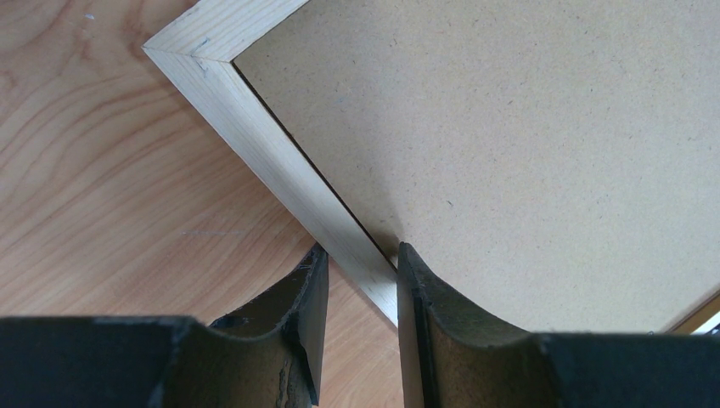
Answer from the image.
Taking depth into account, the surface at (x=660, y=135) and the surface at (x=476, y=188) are ten centimetres apart.
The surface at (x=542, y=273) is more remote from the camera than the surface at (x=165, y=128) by eight centimetres.
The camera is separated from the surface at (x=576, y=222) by nineteen centimetres.
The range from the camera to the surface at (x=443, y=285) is ten centimetres.
